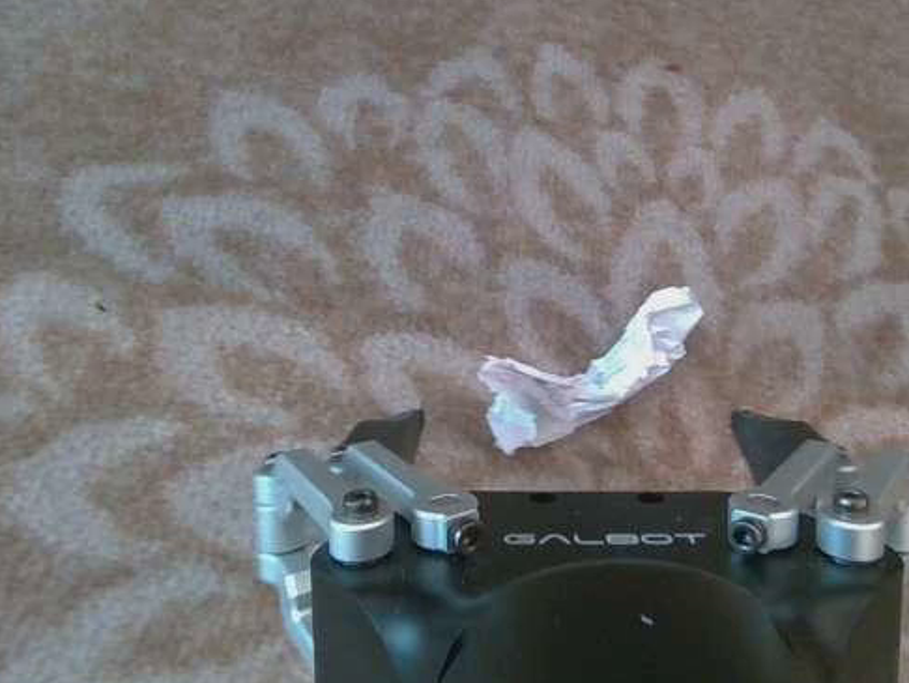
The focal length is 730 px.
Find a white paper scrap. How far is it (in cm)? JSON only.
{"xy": [537, 408], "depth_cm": 22.8}
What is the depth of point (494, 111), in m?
0.311
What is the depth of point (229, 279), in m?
0.241
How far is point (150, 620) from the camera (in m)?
0.183
